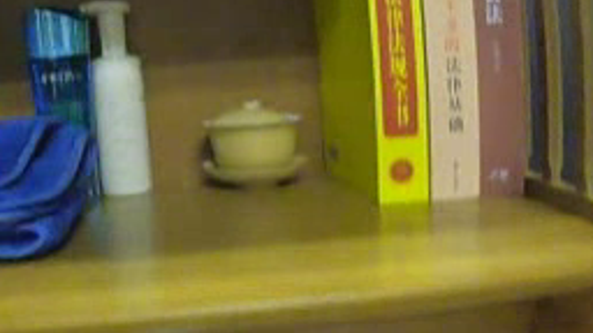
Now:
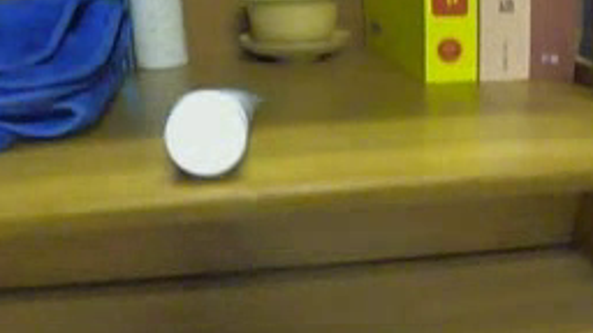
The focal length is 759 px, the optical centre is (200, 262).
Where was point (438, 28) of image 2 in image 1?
[391, 150]
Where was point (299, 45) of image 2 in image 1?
[260, 170]
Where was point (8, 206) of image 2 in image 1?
out of view
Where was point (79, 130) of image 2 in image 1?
[44, 252]
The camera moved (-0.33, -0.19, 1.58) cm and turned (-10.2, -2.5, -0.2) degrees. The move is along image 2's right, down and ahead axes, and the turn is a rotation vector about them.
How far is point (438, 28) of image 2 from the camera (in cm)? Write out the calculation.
In image 1: (391, 150)
Lens distortion: too large to triangulate
Depth by eye ~ 46.0 cm
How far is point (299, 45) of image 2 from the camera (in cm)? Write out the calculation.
In image 1: (260, 170)
Lens distortion: too large to triangulate
Depth by eye ~ 55.0 cm
